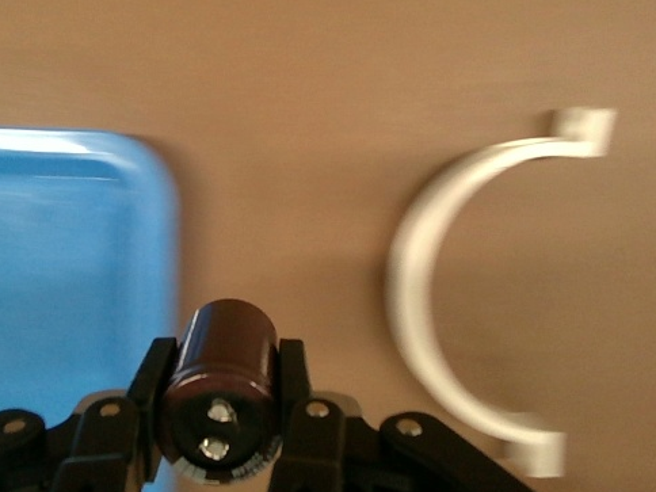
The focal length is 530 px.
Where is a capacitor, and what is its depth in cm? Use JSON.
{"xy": [220, 381], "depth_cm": 11.9}
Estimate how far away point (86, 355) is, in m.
0.283
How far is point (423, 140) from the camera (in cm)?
28.5
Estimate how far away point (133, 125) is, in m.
0.277
